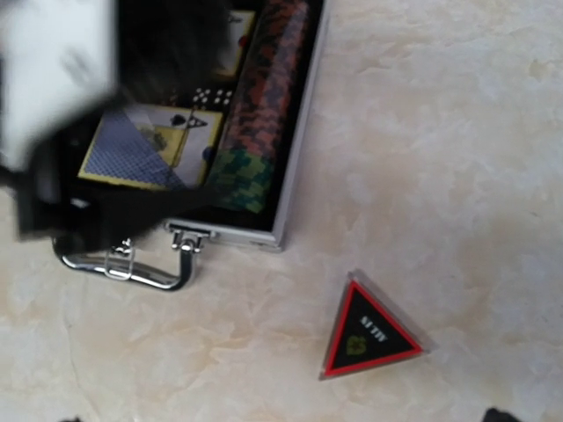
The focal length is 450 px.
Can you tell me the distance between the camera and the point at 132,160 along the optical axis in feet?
0.971

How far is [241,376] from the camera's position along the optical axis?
26.5 centimetres

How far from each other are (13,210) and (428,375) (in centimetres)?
32.1

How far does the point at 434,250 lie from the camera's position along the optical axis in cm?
28.4

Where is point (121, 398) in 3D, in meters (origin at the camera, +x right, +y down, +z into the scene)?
(-0.099, 0.119, 0.264)

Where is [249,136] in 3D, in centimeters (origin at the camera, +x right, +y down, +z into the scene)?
(-1.7, -4.6, 27.4)

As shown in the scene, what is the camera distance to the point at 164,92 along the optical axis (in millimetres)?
112

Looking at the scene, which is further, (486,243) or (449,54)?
(449,54)

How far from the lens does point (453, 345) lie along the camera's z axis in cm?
26.1

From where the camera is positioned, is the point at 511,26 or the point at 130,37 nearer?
the point at 130,37

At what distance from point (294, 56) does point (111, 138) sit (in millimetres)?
141

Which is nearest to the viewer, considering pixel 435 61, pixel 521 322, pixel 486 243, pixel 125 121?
pixel 521 322

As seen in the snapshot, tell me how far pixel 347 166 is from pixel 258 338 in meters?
0.132

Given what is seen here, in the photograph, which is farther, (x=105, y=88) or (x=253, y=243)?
(x=253, y=243)

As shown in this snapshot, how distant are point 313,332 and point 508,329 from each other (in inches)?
4.93

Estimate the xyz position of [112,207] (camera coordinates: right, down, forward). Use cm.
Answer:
(-6.3, -0.1, 16.5)

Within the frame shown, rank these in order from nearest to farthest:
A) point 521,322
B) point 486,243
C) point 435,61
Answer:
point 521,322 < point 486,243 < point 435,61

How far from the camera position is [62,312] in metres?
0.288

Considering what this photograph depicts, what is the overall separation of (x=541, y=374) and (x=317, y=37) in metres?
0.276

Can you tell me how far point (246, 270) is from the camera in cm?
28.9

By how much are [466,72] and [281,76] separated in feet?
0.507

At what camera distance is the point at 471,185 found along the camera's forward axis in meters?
0.298

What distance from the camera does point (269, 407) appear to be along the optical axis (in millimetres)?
257
